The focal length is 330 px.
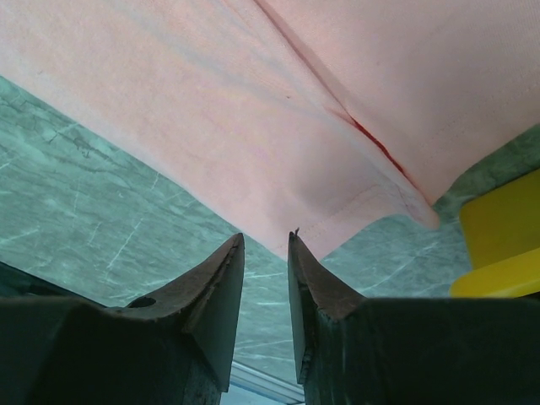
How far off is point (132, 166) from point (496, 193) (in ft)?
0.651

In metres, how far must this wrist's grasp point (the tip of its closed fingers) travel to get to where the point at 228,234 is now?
0.084

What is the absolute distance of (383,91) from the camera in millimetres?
143

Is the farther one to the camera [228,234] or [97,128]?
[228,234]

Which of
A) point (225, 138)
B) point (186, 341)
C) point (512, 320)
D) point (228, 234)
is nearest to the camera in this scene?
point (512, 320)

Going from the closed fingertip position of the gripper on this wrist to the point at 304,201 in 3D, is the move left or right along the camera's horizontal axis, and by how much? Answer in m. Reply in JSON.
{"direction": "right", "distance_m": 0.021}

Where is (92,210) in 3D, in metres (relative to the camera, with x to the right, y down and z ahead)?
(-0.128, 0.007, 0.228)

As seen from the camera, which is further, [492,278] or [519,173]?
[519,173]

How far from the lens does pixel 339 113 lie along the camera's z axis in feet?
0.494

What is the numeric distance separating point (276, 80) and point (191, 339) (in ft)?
0.376

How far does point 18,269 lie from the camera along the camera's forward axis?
12.13 inches

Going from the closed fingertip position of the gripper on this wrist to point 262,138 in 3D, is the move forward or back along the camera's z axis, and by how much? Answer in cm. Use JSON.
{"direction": "forward", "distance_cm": 2.0}

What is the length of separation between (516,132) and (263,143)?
11.7 cm

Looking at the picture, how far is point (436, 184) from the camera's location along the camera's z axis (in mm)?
172

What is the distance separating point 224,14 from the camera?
0.128 metres

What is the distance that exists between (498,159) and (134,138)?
0.185 metres

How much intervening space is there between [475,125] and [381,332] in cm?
14.8

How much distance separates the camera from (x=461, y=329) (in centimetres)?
3.2

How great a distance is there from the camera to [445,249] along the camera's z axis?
211 millimetres

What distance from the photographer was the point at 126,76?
0.503 ft

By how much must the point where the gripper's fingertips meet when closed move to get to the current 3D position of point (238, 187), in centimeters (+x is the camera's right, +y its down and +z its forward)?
(-1.7, -2.6, 4.4)

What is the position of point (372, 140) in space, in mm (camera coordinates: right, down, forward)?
(46, -29, 158)

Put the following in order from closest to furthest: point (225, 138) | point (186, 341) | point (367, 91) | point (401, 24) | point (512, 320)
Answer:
point (512, 320), point (186, 341), point (401, 24), point (367, 91), point (225, 138)

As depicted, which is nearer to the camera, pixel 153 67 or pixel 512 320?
pixel 512 320

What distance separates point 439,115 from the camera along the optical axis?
0.147 m

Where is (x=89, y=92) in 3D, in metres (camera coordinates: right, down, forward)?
(-0.092, -0.053, 0.162)

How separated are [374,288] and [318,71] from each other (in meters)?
0.177
